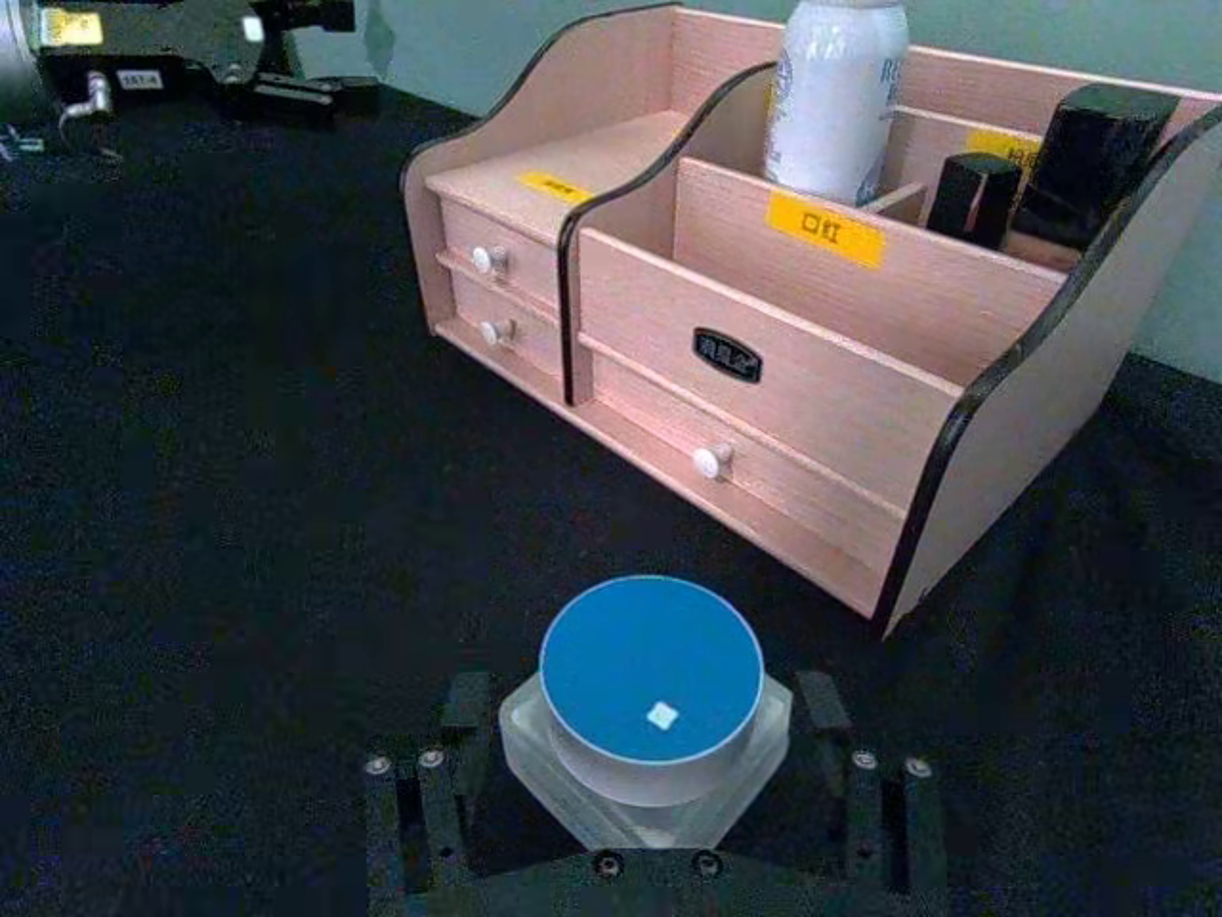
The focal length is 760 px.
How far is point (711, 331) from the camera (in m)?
0.264
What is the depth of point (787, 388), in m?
0.251
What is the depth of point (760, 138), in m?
0.348
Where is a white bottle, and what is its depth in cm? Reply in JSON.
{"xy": [846, 46], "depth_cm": 25.4}
